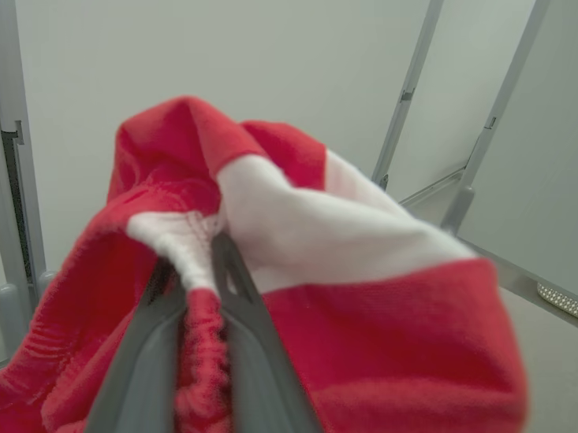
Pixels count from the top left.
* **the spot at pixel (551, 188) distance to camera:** 43.6 in.
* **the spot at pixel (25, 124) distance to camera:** 18.5 in.
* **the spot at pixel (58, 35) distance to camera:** 18.0 in.
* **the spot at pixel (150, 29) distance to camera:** 21.6 in.
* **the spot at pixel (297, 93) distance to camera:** 32.7 in.
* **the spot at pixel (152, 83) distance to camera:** 23.3 in.
